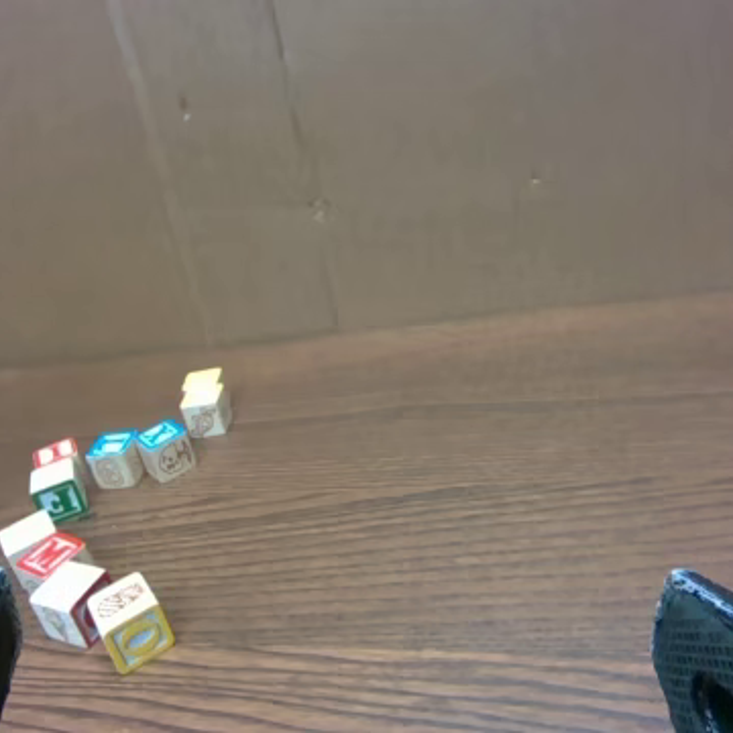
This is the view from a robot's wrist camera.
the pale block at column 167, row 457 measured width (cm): 3.5
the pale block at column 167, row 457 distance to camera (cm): 47.0
